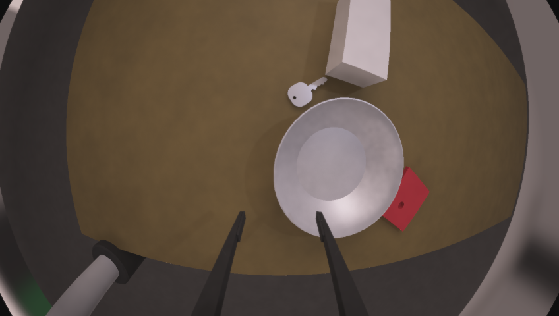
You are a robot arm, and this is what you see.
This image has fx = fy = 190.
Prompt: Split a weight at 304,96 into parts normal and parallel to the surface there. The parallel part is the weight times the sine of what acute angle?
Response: approx. 0°

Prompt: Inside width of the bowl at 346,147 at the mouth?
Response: approx. 14.8 cm

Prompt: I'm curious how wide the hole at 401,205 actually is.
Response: approx. 1.2 cm

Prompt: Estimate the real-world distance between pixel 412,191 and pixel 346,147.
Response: approx. 14.2 cm

